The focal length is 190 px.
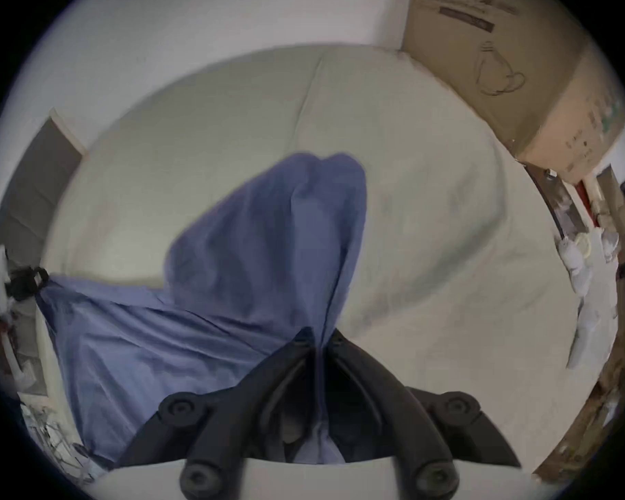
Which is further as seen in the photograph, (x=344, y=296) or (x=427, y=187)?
(x=427, y=187)

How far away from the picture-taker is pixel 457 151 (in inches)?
7.86

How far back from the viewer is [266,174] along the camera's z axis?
0.187m

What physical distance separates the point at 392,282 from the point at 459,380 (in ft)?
0.360

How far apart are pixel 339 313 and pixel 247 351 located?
8.1 cm

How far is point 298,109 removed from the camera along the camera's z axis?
0.252 m

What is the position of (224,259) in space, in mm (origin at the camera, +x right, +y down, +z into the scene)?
(-79, 8, 164)

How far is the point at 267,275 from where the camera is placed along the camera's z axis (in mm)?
159

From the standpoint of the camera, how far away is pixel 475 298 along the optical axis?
0.434 ft

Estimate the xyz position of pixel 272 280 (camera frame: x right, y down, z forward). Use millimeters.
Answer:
(-33, 25, 157)

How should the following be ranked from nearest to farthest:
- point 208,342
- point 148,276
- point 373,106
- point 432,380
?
point 432,380 → point 208,342 → point 148,276 → point 373,106

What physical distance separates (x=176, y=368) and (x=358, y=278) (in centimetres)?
19.8

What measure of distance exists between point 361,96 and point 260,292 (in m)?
0.340

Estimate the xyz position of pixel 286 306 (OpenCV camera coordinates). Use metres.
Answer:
(-0.021, 0.045, 0.149)

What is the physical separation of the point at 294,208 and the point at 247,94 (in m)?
0.340

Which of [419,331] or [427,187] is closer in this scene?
[419,331]

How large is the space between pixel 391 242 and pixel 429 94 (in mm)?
384

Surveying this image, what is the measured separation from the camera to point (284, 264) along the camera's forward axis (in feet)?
0.529

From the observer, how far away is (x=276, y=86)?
0.306 meters

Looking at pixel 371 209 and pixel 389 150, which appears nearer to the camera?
pixel 371 209

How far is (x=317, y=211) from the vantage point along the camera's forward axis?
165 millimetres

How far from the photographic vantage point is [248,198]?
18.0 centimetres

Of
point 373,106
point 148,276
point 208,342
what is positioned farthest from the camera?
point 373,106
